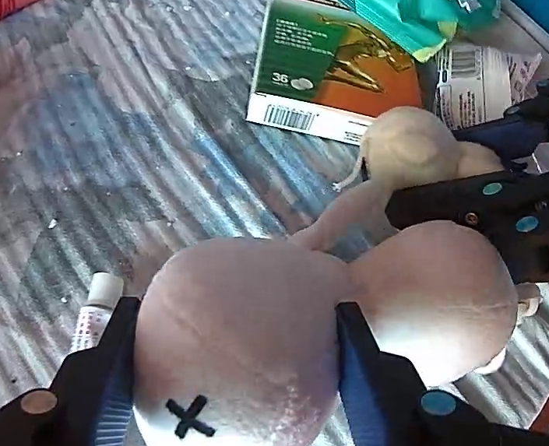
Question: which is deeper the surface at (x=162, y=145) or the surface at (x=215, y=321)
Answer: The surface at (x=162, y=145)

Question: How far into the scene is the surface at (x=38, y=100), counting from the camera?
Answer: 21.0 centimetres

Question: how far is the surface at (x=215, y=321) from the surface at (x=442, y=281) in real life
Answer: 6.9 centimetres

Question: Guess how far the surface at (x=463, y=409) is from the lens.
Answer: 8.0 centimetres

